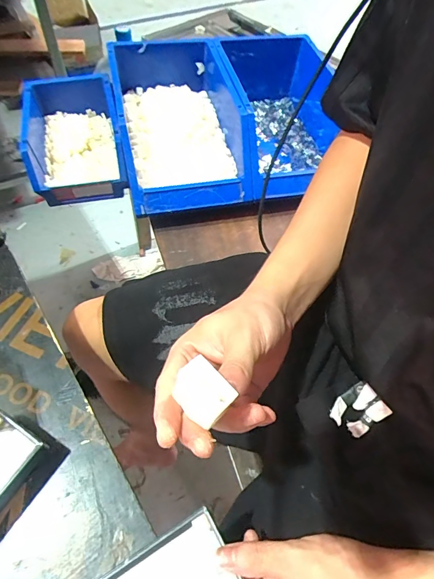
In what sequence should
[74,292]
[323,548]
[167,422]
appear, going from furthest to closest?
[74,292] > [323,548] > [167,422]

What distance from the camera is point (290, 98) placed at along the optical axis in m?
0.83

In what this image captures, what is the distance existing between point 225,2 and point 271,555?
9.469ft

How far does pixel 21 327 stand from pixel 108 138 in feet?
1.47

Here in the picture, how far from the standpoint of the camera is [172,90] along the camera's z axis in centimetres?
74.7

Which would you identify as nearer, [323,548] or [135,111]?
[323,548]

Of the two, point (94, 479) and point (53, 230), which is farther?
point (53, 230)

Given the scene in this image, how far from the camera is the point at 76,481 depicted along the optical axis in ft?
1.02

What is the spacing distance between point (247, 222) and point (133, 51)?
384 mm

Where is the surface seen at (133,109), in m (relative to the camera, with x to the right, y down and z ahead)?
(-0.166, -0.359, 0.730)

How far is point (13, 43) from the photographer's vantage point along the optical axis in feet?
3.85

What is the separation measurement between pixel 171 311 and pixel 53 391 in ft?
0.49

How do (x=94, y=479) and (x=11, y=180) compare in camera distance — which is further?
(x=11, y=180)

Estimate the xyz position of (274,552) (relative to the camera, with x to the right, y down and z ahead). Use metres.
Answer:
(0.041, 0.187, 0.260)

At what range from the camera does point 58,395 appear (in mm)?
349

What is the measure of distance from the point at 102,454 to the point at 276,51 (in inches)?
32.82

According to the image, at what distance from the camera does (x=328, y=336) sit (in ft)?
1.24

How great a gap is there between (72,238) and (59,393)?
1.09 m

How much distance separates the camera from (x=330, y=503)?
322 millimetres

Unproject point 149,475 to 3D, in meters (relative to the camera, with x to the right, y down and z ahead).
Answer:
(-0.171, 0.474, 0.933)

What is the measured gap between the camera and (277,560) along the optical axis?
0.840ft

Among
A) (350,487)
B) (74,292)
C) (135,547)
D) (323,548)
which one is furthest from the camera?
(74,292)

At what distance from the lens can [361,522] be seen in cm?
30.9
